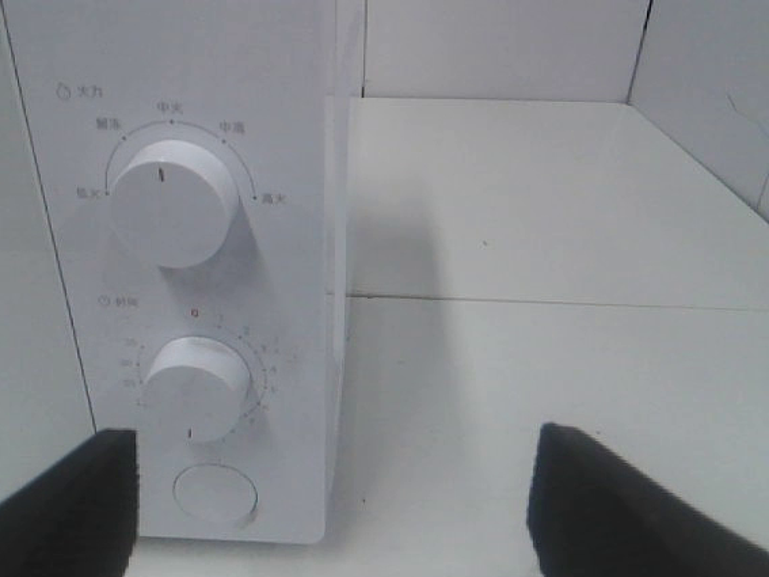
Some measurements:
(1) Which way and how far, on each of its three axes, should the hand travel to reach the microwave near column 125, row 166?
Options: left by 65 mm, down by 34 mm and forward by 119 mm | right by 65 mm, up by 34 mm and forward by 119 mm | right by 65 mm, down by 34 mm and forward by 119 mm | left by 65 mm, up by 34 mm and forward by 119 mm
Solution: left by 65 mm, up by 34 mm and forward by 119 mm
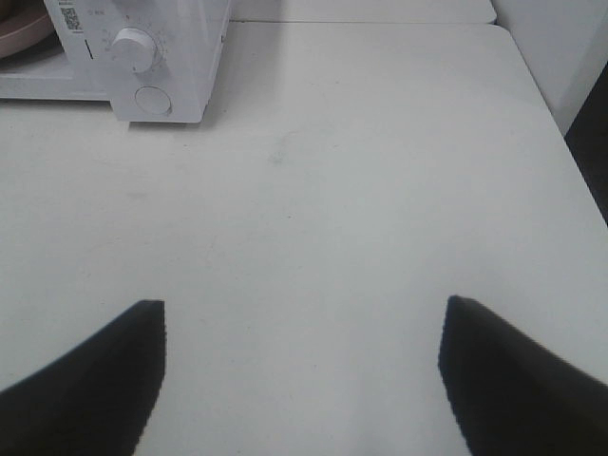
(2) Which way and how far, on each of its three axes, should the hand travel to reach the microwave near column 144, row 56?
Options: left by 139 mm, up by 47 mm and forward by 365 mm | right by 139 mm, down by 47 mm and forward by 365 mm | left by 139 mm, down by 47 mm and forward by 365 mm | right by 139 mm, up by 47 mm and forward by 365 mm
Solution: left by 139 mm, up by 47 mm and forward by 365 mm
